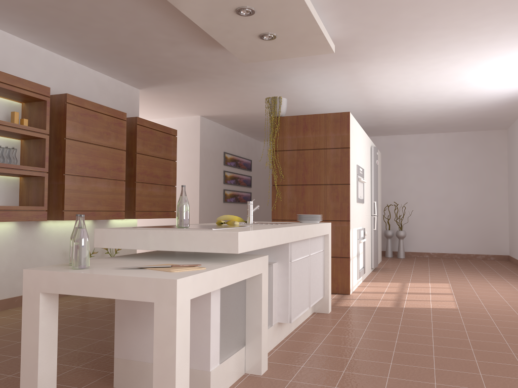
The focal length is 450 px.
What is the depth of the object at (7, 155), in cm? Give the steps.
Opposite edges: (6, 146), (7, 163)
Real span ≈ 14.5 cm
Span in pixels = √((7 − 6)² + (163 − 146)²) = 17 px
Depth = focal length × real span / span in pixels = 450 × 14.5 / 17 = 383.8 cm
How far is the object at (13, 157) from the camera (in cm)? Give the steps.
Opposite edges: (13, 147), (13, 164)
Real span ≈ 14.7 cm
Span in pixels = 164 − 147 = 17 px
Depth = focal length × real span / span in pixels = 450 × 14.7 / 17 = 389.1 cm
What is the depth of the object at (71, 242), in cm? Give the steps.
Opposite edges: (77, 214), (69, 264)
Real span ≈ 23.1 cm
Span in pixels = √((77 − 69)² + (264 − 214)²) = 51 px
Depth = focal length × real span / span in pixels = 450 × 23.1 / 51 = 203.8 cm
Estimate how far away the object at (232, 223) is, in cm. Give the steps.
Opposite edges: (226, 222), (239, 224)
Real span ≈ 8.7 cm
Span in pixels = √((239 − 226)² + (224 − 222)²) = 13 px
Depth = focal length × real span / span in pixels = 450 × 8.7 / 13 = 301.2 cm
